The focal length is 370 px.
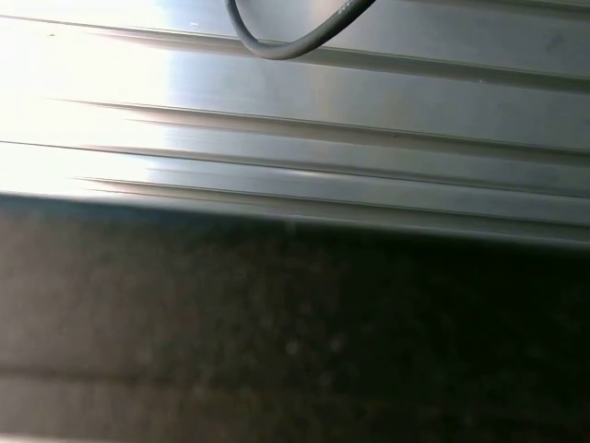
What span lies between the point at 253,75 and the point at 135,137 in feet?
0.249

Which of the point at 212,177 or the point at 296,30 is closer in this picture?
the point at 296,30

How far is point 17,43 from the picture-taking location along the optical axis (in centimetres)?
19.4

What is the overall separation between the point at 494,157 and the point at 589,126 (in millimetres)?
56

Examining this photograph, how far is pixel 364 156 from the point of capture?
0.703 ft

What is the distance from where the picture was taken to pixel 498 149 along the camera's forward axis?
0.215 metres

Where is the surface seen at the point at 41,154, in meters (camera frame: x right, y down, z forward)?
(-0.146, -0.043, 0.210)

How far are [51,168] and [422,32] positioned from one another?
8.87 inches

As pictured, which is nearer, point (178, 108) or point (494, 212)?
point (178, 108)

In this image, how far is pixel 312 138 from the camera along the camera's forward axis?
21.1 centimetres

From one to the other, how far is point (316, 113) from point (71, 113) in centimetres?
13.7

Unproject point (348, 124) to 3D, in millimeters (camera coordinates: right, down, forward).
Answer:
(31, -59, 208)

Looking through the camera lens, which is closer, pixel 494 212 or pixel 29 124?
pixel 29 124

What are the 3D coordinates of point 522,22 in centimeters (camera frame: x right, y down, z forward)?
(12.6, -11.3, 19.8)

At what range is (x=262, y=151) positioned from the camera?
0.212 meters

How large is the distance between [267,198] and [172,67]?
0.292 feet

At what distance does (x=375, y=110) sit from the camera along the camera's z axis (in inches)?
8.13

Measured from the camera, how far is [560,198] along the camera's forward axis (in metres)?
0.226

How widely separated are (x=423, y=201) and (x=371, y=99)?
0.069 metres

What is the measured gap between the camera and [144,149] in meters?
0.209

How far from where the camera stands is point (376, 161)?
21.5cm
